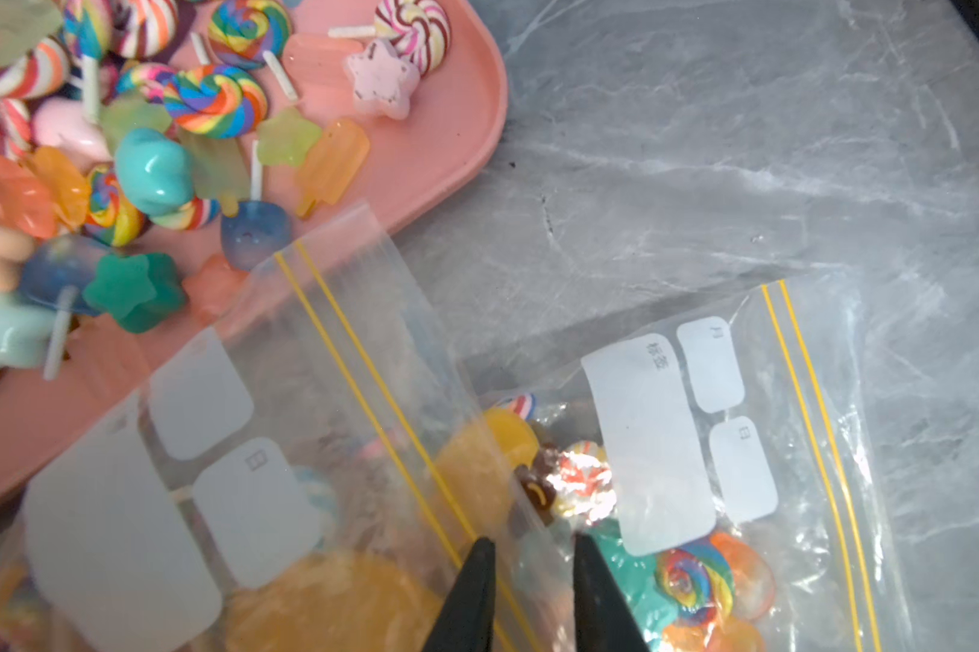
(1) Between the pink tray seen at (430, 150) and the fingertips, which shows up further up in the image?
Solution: the pink tray seen at (430, 150)
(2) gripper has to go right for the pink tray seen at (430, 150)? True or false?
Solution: false
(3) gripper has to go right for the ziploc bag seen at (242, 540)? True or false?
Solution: false
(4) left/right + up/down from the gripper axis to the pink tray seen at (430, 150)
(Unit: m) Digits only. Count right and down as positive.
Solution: -0.037, -0.076
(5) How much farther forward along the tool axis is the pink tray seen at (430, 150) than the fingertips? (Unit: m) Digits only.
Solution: 0.089
